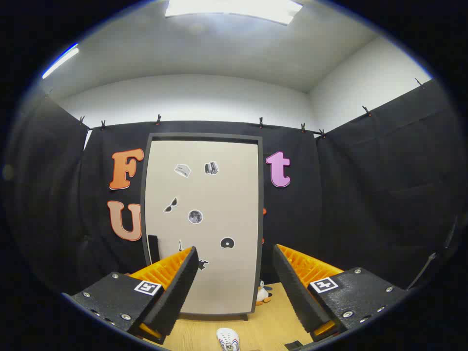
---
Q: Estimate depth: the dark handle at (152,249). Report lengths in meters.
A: 0.363 metres
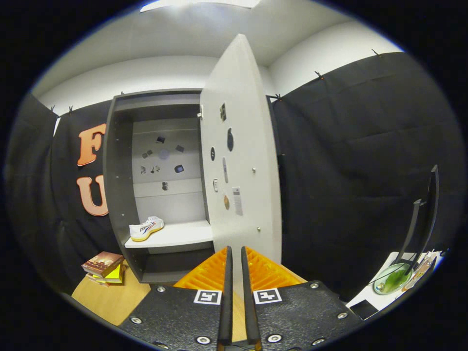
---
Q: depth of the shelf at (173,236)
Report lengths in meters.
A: 0.506 metres
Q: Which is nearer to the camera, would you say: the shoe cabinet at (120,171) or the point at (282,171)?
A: The shoe cabinet at (120,171)
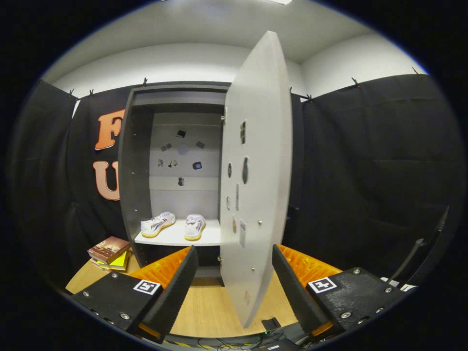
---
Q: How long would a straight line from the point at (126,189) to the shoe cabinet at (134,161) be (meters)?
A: 0.141 metres
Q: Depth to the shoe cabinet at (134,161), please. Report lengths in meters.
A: 0.522 metres
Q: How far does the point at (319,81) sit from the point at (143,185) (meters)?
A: 2.109 metres
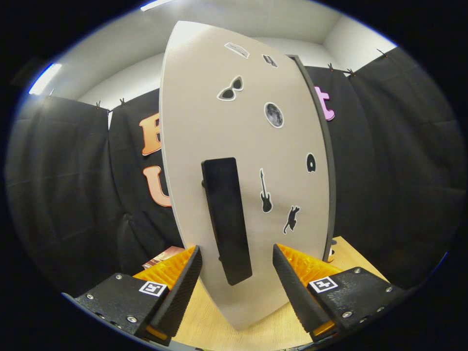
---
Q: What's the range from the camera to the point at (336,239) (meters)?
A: 0.735 metres
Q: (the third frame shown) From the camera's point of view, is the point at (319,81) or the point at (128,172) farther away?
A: The point at (319,81)
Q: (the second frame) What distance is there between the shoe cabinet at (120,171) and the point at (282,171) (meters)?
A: 1.100 metres
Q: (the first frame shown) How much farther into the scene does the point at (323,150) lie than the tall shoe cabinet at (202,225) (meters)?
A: 0.728 metres
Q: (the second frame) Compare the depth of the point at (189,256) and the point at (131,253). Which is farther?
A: The point at (189,256)
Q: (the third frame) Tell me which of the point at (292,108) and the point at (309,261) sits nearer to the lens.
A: The point at (309,261)
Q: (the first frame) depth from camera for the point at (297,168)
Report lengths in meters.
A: 1.111 metres
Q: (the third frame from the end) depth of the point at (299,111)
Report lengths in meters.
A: 1.038 metres
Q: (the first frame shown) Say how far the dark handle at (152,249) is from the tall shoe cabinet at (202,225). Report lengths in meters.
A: 0.172 metres
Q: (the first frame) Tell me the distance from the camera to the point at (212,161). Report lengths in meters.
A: 0.463 metres
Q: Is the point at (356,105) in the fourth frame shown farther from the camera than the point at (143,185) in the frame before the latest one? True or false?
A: True
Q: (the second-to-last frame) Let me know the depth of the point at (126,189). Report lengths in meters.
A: 0.444 metres
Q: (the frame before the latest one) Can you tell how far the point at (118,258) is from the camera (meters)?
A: 0.530 metres
